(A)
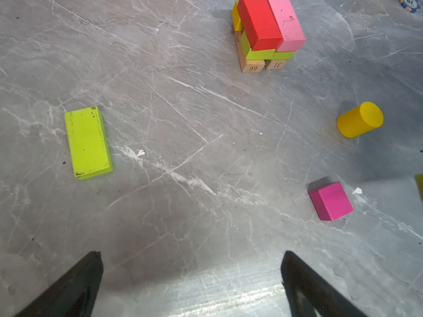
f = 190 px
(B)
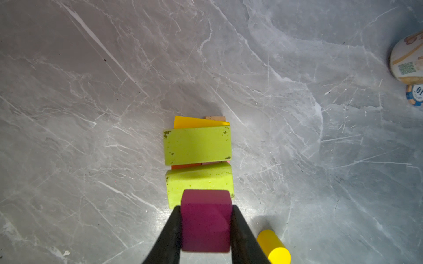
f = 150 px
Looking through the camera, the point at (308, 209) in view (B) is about 21.2 centimeters away.
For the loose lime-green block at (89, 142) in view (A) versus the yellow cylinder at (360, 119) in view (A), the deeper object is the yellow cylinder.
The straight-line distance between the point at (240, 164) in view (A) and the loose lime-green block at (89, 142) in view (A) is 15.2 centimeters.
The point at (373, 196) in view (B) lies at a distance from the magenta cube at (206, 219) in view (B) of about 29.0 centimeters.
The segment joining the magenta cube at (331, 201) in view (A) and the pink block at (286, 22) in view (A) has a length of 18.7 centimeters.
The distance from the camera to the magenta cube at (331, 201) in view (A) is 20.6 centimeters.
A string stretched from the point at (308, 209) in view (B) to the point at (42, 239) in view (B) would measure 34.6 centimeters.
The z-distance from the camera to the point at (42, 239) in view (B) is 17.8 centimeters.
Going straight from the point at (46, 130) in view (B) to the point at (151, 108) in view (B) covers 12.2 centimeters.
